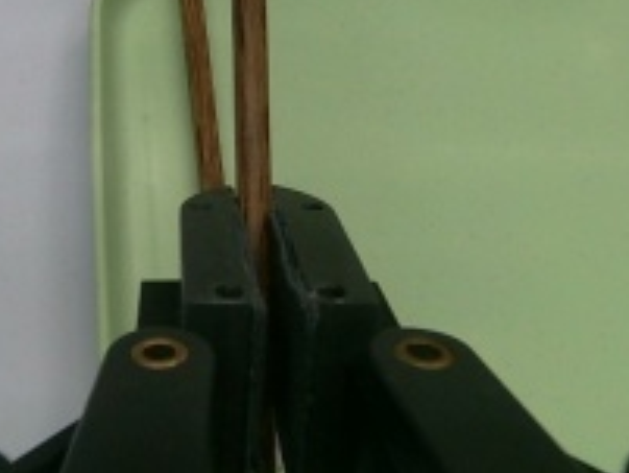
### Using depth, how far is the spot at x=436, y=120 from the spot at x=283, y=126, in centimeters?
Approximately 4.5 cm.

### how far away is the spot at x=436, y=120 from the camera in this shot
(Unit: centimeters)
Approximately 20.4 cm.

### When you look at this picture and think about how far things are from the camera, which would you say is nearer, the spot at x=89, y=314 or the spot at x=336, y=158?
The spot at x=89, y=314.

